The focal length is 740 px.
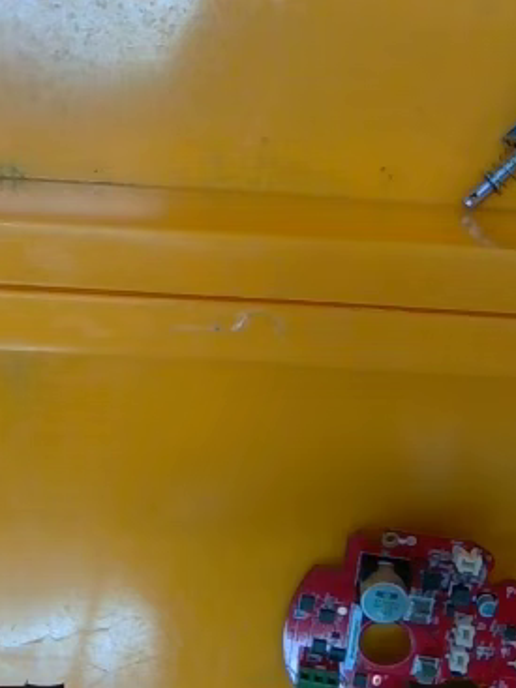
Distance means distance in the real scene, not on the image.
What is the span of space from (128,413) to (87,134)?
91 millimetres

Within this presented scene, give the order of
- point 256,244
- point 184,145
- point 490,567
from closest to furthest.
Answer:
point 256,244, point 184,145, point 490,567

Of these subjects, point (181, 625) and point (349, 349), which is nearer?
point (349, 349)

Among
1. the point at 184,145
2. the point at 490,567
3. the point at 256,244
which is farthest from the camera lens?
the point at 490,567

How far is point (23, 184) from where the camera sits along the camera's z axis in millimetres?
224

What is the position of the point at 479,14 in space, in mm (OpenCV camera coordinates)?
(66, -98, 221)

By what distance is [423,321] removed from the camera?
0.18 meters

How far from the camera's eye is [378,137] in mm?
228

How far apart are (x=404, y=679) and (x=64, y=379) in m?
0.17

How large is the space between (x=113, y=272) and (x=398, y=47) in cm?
11.7

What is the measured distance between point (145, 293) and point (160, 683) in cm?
18.0

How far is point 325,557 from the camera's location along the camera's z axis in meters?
0.27

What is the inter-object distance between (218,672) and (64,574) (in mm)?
71

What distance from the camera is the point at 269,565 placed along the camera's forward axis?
268 mm

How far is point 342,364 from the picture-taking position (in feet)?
0.59

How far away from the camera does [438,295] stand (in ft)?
0.58

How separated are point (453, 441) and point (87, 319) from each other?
14.4cm

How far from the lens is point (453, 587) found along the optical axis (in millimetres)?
260

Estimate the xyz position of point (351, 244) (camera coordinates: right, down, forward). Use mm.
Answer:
(22, -23, 171)

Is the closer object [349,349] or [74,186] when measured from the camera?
[349,349]

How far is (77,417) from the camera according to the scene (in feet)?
0.81

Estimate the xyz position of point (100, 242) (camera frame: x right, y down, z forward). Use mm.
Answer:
(-36, -23, 167)

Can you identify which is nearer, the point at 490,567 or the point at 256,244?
the point at 256,244
